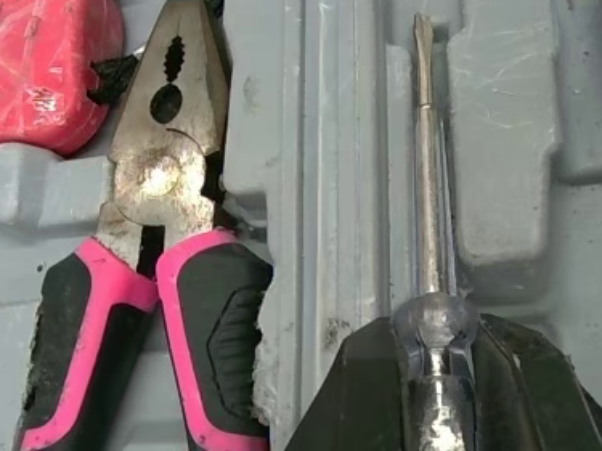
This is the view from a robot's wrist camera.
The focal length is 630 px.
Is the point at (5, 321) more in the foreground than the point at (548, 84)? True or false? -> False.
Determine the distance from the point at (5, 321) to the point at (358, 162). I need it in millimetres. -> 83mm.
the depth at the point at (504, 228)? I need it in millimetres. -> 110mm.
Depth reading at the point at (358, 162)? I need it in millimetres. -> 120mm.
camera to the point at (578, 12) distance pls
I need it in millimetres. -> 125mm.
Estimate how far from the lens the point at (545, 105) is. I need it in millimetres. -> 114mm.
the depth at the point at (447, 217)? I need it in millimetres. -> 114mm.
